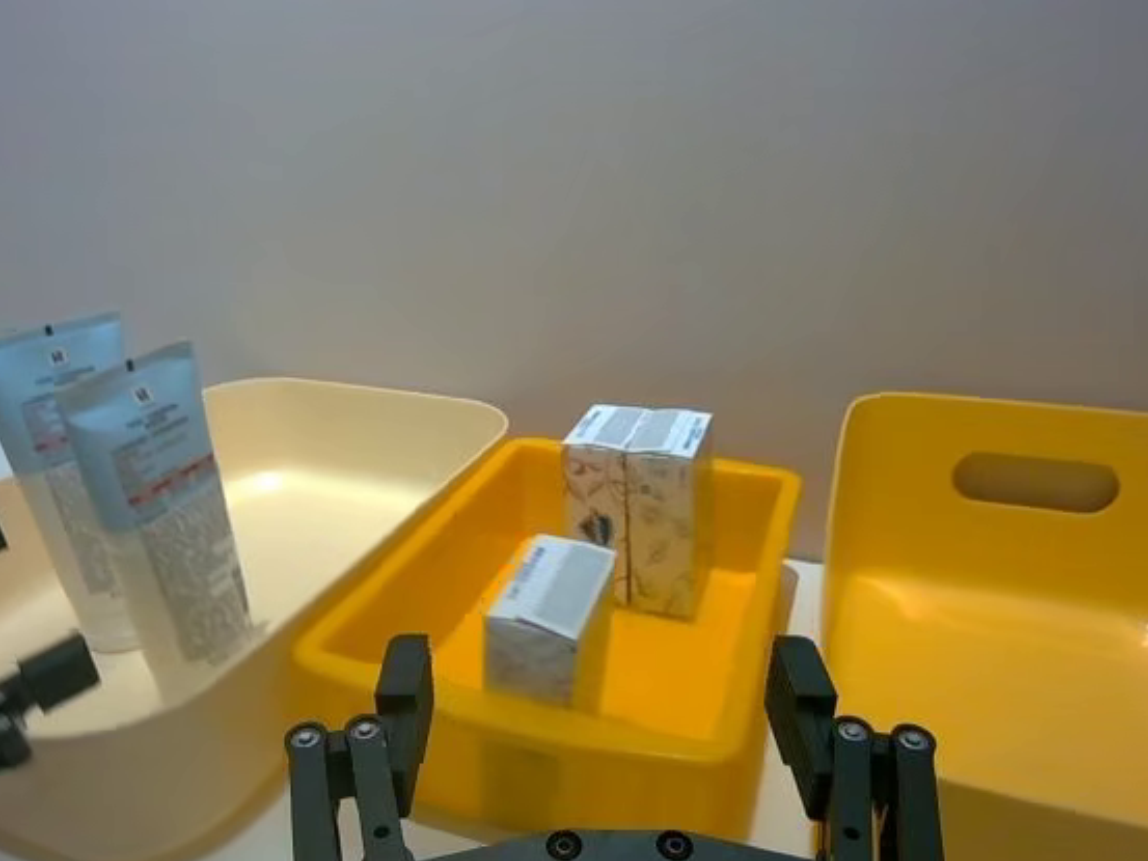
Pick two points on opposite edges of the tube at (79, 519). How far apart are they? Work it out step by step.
Physical size ~ 17.1 cm
Opposite edges: (40, 331), (106, 650)
Size in pixels = sqrt((106 - 40)**2 + (650 - 331)**2) = 326 px
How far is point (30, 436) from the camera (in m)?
0.384
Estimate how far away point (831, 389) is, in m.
0.465
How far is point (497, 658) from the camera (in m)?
0.295
